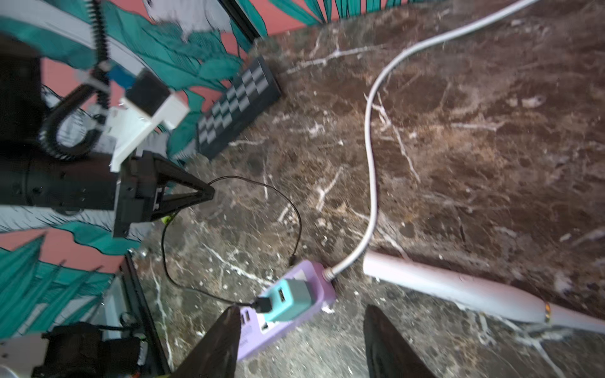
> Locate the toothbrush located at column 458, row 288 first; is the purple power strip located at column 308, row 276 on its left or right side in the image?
left
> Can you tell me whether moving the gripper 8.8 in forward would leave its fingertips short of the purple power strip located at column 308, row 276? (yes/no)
no
